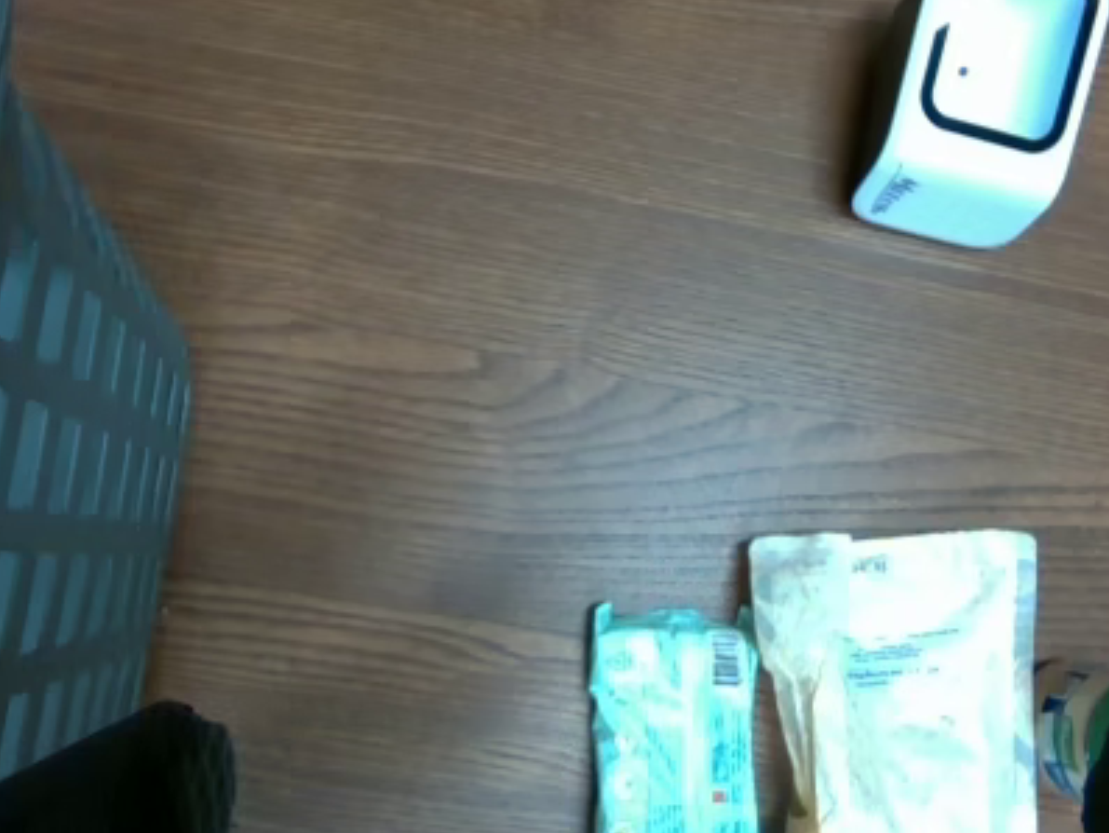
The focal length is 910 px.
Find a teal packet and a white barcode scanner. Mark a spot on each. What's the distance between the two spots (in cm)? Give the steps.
Teal packet: pixel (677, 661), depth ≈ 40.3 cm
White barcode scanner: pixel (998, 26), depth ≈ 41.4 cm
Difference across the image ≈ 32.3 cm
Depth difference = 41.4 - 40.3 = 1.1 cm
Straight-line distance = sqrt(difference across the image^2 + depth difference^2) = sqrt(32.3^2 + 1.1^2) = 32.3 cm
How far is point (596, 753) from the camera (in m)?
0.397
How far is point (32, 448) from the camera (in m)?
0.219
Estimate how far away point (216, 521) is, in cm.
40.0
